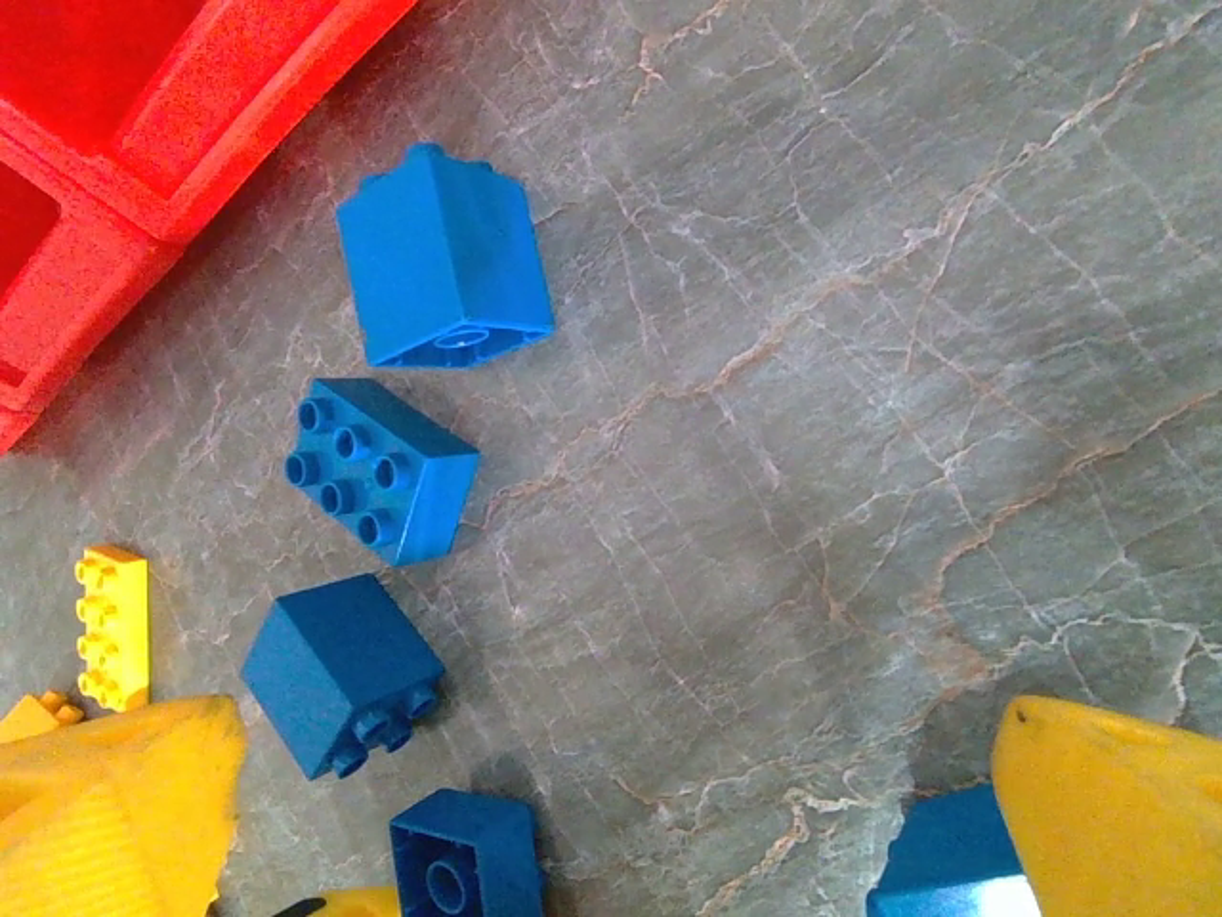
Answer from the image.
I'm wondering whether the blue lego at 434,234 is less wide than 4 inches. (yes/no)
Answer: Yes.
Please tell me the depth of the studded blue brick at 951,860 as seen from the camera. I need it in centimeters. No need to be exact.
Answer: Measured from the camera, the studded blue brick at 951,860 is 12 centimeters away.
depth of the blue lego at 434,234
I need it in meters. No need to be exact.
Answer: The distance between the lens and the blue lego at 434,234 is 0.15 meters.
